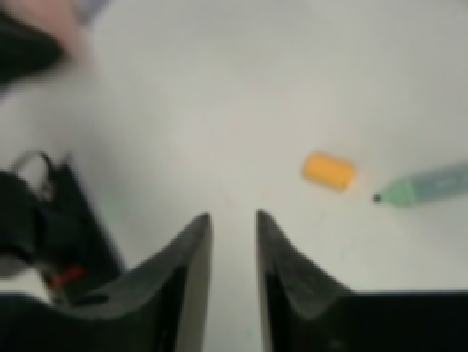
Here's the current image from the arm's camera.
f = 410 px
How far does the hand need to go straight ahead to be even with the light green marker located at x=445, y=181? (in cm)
10.7
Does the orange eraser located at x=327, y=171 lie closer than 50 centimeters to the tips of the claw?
yep
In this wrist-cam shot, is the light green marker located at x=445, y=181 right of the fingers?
yep
